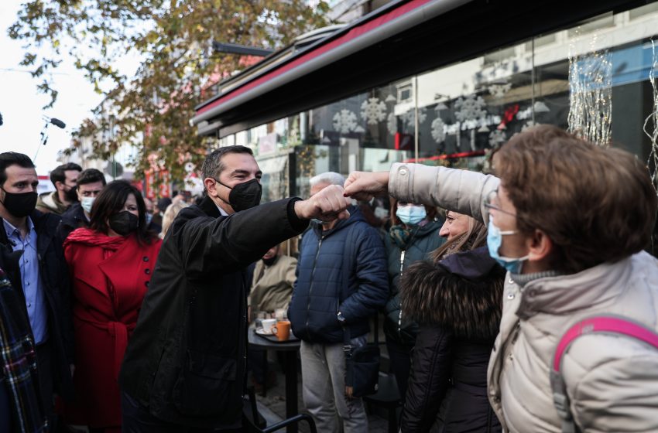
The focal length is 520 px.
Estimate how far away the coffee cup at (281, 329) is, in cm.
413.3
